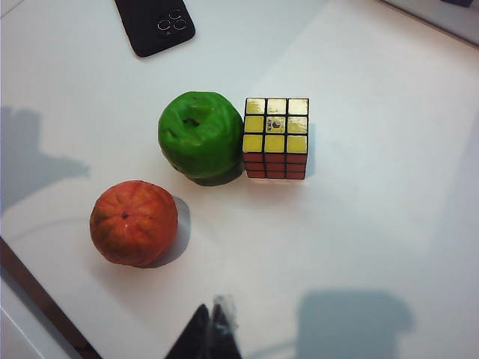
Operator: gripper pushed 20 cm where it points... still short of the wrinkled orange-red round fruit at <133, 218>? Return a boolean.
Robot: false
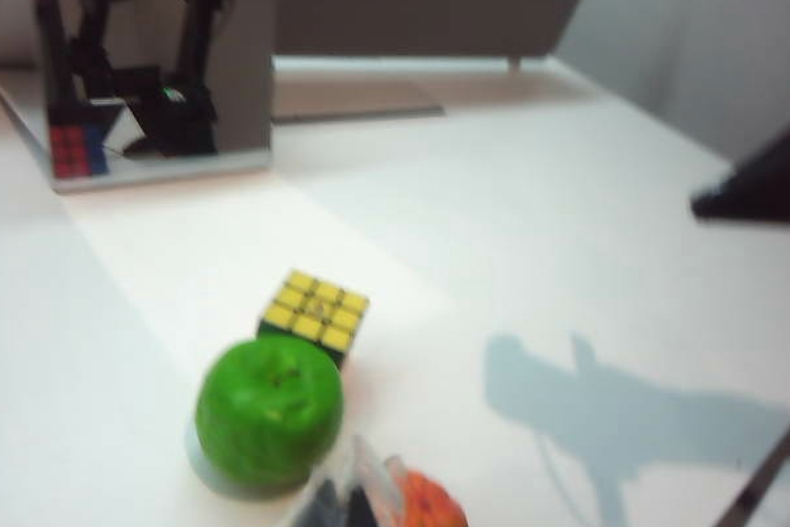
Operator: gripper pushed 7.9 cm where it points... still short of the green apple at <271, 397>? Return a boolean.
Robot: true
